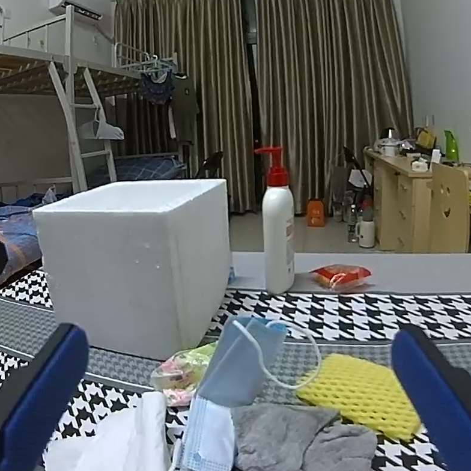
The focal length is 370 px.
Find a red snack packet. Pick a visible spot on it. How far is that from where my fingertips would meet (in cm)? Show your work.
Where the fingertips would meet: at (242, 323), depth: about 12.9 cm
Red snack packet: at (333, 277), depth: about 51.0 cm
Ahead = object depth - fingertip depth = 51.0 - 12.9 = 38.1 cm
Right of the fingertips: about 13.3 cm
Down from the fingertips: about 4.2 cm
Distance = sqrt(ahead^2 + right^2 + down^2) = sqrt(38.1^2 + 13.3^2 + 4.2^2) = 40.6 cm
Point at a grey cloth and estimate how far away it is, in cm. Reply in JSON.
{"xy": [273, 437], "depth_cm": 21.5}
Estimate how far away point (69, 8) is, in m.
1.85
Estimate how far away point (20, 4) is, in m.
2.42
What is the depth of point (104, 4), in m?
3.71
